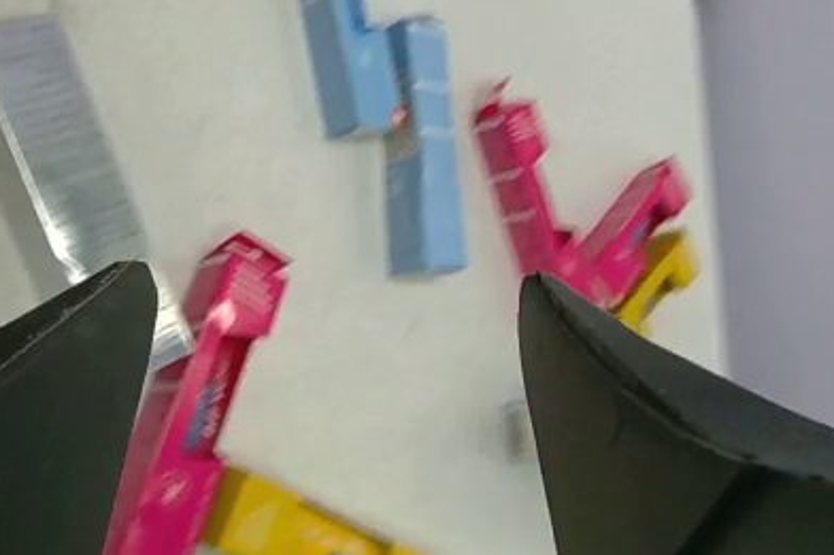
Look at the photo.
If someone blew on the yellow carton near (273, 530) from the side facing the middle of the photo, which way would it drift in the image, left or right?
left
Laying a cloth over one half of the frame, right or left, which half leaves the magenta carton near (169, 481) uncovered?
right
